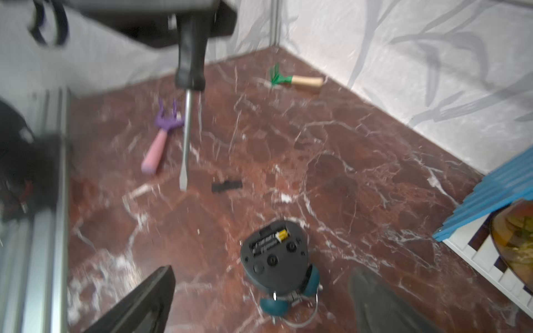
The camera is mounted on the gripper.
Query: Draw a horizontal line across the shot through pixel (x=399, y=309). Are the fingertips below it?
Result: no
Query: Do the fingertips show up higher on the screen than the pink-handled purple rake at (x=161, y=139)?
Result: no
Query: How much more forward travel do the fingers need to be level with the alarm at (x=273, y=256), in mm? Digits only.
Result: 101
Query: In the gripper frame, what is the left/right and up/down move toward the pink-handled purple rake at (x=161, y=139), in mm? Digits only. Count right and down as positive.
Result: [-216, 41]
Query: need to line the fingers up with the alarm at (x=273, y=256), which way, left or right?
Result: right
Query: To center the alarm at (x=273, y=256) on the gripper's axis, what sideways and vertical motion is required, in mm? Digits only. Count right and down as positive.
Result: [15, 109]
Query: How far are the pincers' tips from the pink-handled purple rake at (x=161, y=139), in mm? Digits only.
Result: 392
